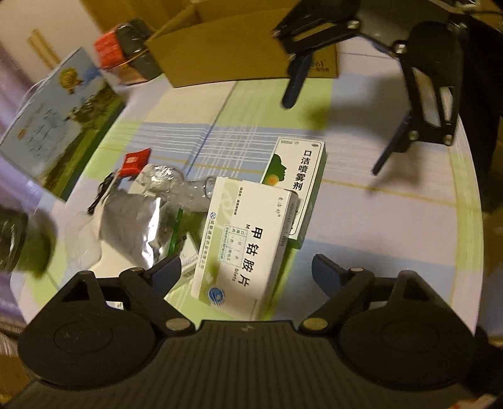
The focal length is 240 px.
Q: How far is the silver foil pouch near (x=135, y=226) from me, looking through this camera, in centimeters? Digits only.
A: 23.3
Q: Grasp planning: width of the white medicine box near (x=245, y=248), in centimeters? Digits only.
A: 7.5
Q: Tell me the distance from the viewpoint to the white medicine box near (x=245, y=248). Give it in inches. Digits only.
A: 7.6
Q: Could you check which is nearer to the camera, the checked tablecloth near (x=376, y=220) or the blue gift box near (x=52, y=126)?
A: checked tablecloth
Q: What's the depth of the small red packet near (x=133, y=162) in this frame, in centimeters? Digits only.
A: 34.0
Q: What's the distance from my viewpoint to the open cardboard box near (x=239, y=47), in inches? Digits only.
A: 12.9
